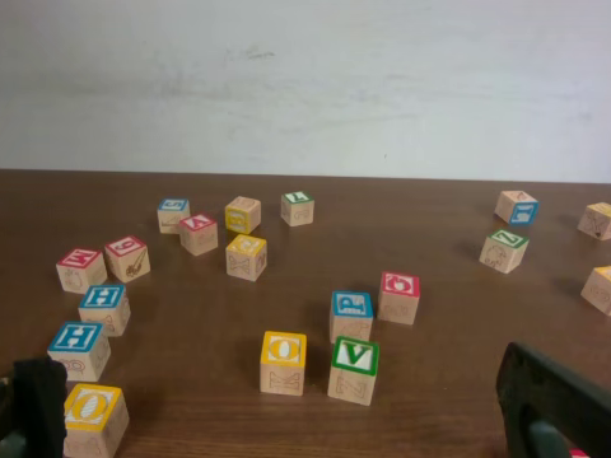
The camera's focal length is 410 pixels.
The camera is separated from the spot at pixel (609,108) by 60 centimeters.
From where the picture was taken, the spot at pixel (589,228) is about 51 centimeters away.
Of the spot at pixel (477,88) and the spot at pixel (195,281), the camera is closer to the spot at pixel (195,281).
